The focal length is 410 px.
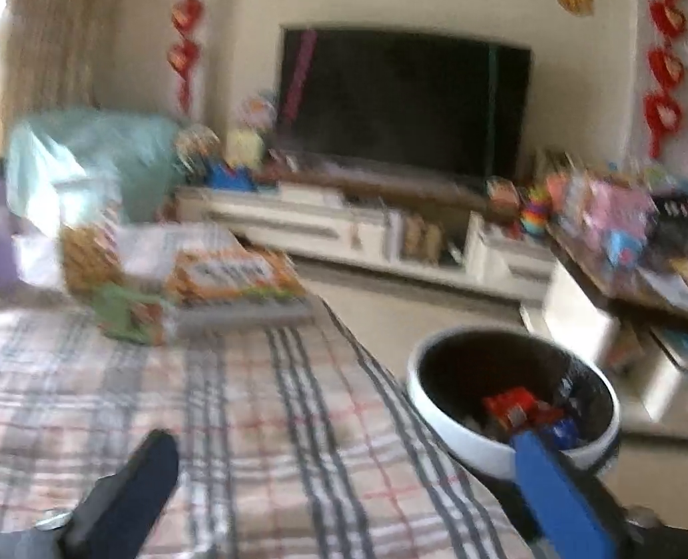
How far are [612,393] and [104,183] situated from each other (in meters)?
0.622

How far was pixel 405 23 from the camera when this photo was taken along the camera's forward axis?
1783 mm

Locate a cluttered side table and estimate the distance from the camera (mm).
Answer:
(675, 258), 1084 mm

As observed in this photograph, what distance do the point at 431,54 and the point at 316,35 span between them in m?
0.557

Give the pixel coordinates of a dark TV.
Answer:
[401,105]

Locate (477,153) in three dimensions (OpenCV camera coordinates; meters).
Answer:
(0.591, -0.568, 1.702)

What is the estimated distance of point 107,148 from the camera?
180.2cm

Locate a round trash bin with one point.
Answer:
[435,392]

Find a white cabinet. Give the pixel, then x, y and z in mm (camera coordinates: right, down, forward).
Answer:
[342, 232], at (-9, -214, 1849)

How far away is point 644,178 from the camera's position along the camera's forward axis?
1241 mm

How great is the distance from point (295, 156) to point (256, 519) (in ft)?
6.282

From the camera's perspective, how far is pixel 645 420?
872mm

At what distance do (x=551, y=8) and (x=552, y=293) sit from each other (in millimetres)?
1477

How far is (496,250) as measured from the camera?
165.3 centimetres

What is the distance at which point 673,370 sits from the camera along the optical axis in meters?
0.824

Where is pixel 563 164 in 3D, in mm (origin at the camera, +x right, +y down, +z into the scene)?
(1049, -573, 1727)

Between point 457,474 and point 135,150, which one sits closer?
point 457,474

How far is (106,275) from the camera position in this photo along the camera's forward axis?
480mm

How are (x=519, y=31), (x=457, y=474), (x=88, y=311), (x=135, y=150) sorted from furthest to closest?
(x=135, y=150) → (x=519, y=31) → (x=88, y=311) → (x=457, y=474)

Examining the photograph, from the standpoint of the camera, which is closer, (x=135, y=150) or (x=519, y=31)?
(x=519, y=31)

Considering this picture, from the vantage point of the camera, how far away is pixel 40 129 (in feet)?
5.593
